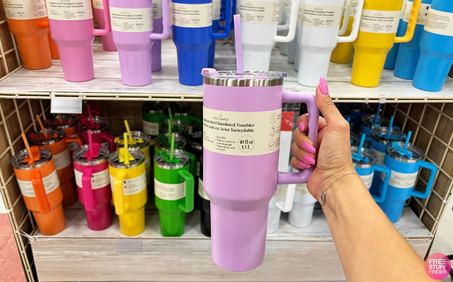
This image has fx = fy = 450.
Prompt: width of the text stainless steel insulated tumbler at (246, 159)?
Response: 6.1 inches

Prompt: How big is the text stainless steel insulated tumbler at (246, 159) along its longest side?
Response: 11.1 inches

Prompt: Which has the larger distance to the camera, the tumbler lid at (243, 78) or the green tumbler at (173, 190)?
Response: the green tumbler

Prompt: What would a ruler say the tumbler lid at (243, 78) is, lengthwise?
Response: 4.5 inches

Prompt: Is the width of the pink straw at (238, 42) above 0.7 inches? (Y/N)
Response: N

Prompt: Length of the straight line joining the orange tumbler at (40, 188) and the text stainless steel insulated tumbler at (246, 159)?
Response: 22.0 inches

